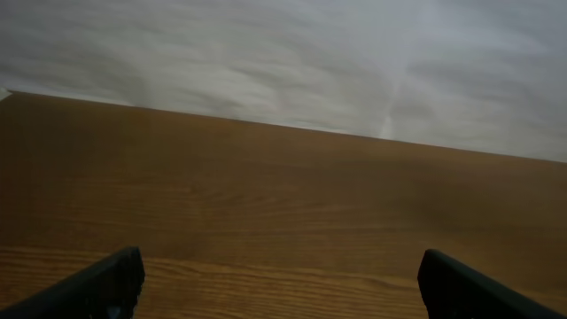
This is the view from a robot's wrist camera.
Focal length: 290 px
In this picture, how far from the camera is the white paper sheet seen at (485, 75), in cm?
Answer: 59.7 centimeters.
